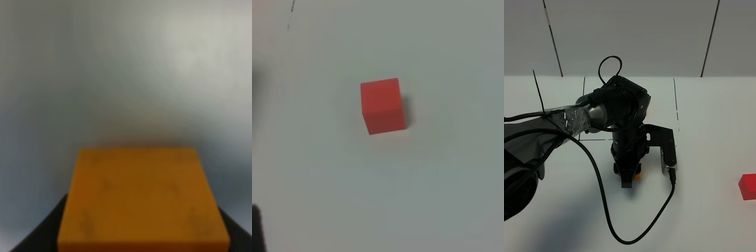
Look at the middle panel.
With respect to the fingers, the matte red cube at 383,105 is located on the left.
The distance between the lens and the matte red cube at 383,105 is 391 mm.
